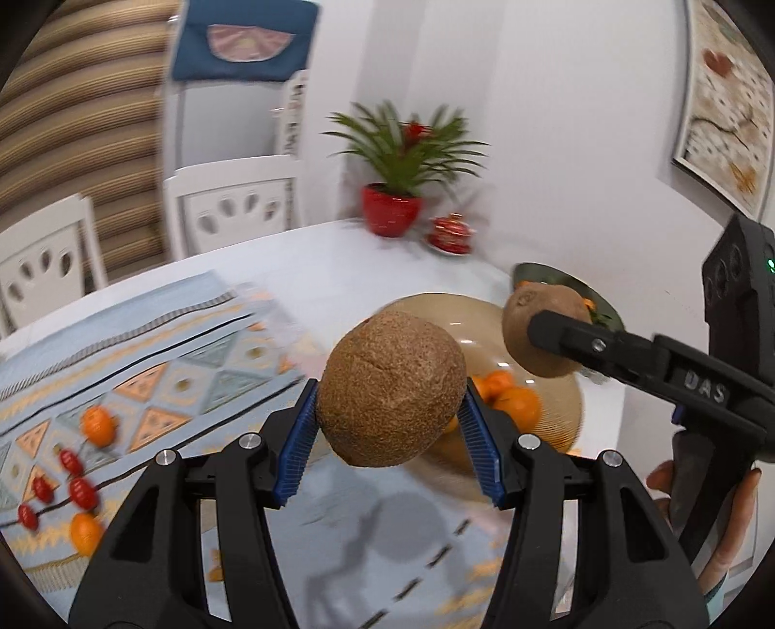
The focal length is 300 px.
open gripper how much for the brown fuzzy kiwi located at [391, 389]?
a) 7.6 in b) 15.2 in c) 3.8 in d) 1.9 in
d)
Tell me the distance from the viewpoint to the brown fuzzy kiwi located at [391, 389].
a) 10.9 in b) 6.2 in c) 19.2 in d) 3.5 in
d)
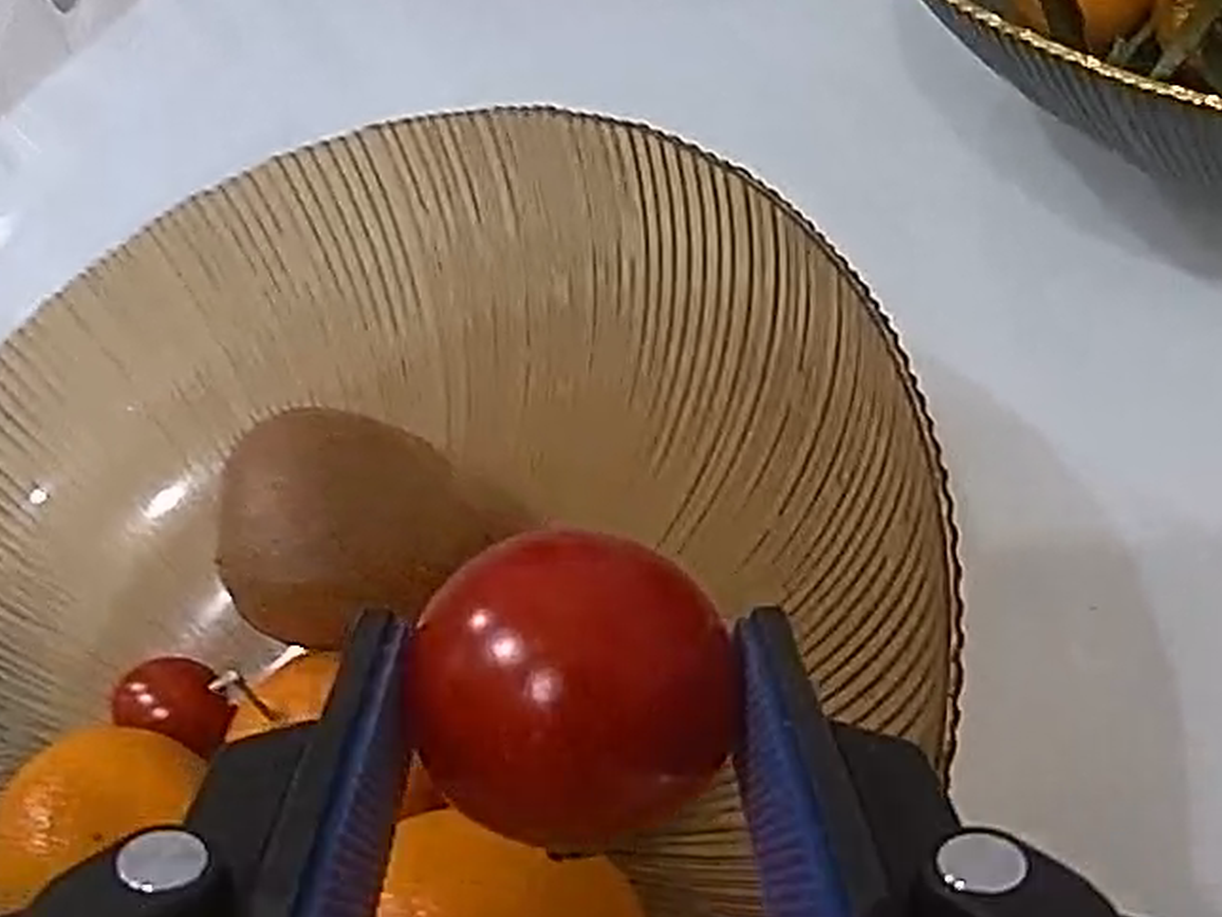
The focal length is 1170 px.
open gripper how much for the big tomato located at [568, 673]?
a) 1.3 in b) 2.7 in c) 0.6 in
a)
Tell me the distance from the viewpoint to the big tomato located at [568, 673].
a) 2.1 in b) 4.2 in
b)
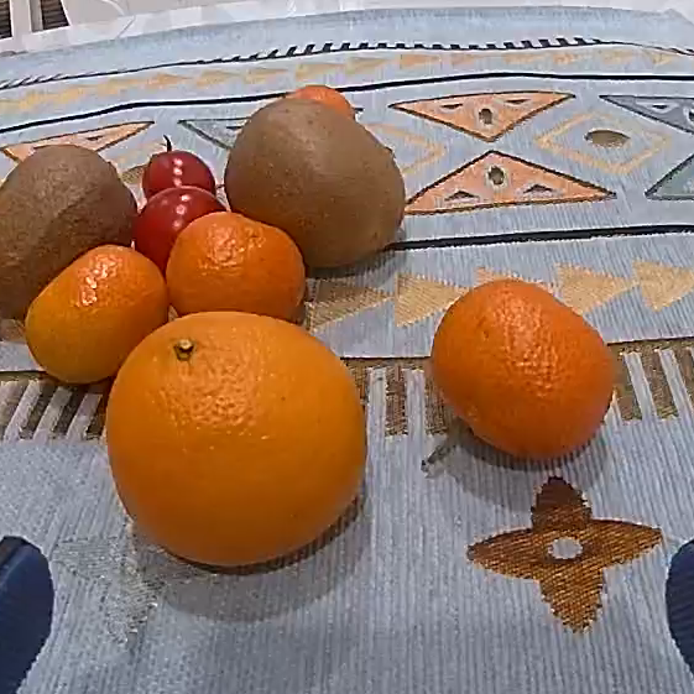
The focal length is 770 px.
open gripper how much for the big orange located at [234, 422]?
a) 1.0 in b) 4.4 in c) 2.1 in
c)
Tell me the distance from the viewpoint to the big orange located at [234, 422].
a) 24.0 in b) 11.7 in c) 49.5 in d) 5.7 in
d)
